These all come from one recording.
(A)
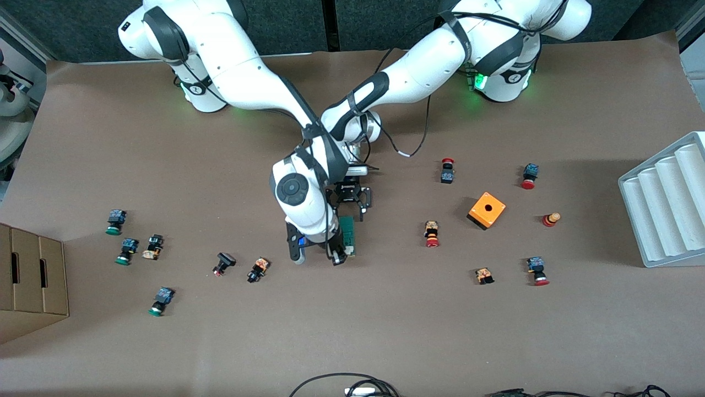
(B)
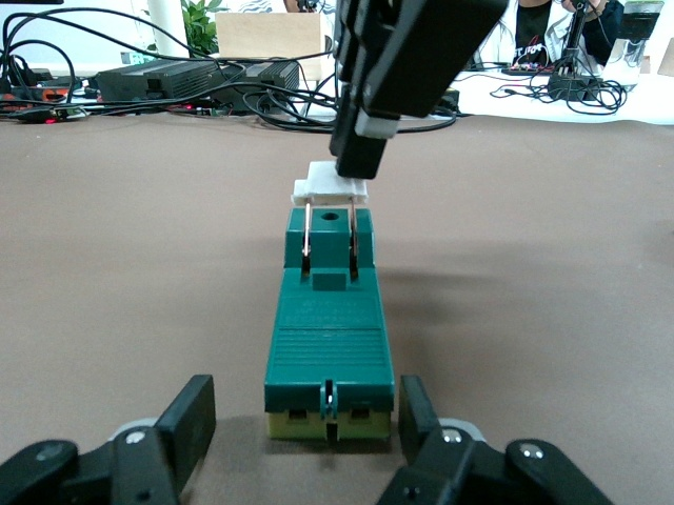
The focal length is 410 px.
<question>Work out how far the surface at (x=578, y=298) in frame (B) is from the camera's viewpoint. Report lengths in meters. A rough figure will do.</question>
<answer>Approximately 0.22 m</answer>
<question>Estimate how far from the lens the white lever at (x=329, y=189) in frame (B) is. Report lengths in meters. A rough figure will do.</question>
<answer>Approximately 0.21 m</answer>
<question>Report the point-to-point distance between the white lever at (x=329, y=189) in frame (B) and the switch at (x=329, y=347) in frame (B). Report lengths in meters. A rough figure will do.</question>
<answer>Approximately 0.09 m</answer>
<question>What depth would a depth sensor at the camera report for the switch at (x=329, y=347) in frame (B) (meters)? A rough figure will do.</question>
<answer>Approximately 0.15 m</answer>
